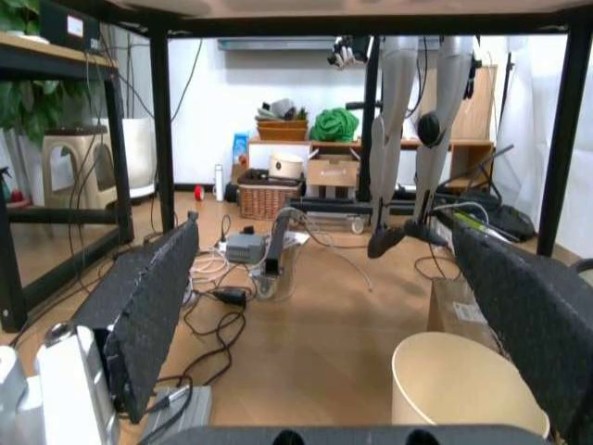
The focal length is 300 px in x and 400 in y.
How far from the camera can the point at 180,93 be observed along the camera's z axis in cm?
250.9

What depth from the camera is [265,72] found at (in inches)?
95.74

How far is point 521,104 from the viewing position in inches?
71.90

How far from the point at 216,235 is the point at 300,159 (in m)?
0.722

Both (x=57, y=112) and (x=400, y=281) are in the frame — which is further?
(x=57, y=112)

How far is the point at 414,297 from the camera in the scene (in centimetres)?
125.5

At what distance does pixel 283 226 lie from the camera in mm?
1458

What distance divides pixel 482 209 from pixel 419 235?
2.614ft

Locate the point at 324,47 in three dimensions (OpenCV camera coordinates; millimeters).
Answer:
(222, -979, 2246)

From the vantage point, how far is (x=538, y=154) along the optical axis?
167.7 cm

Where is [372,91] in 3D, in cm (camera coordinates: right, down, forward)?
(43.8, -55.7, 170.5)

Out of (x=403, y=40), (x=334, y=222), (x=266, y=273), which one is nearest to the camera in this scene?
(x=403, y=40)

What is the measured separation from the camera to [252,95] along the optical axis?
2474 mm

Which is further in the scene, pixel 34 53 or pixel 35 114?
pixel 35 114

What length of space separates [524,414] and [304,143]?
6.192 ft

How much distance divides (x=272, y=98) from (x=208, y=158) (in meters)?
0.680

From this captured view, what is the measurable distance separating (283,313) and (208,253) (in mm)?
615

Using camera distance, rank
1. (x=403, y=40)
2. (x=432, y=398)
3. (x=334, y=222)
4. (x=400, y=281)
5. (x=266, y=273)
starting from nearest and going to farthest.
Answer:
1. (x=432, y=398)
2. (x=403, y=40)
3. (x=266, y=273)
4. (x=400, y=281)
5. (x=334, y=222)

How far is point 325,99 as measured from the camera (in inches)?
96.12

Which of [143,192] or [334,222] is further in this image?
[143,192]

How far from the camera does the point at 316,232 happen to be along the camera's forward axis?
184.4 cm

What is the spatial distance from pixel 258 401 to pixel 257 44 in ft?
6.577

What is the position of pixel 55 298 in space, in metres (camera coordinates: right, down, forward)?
(-0.959, 0.233, 1.174)
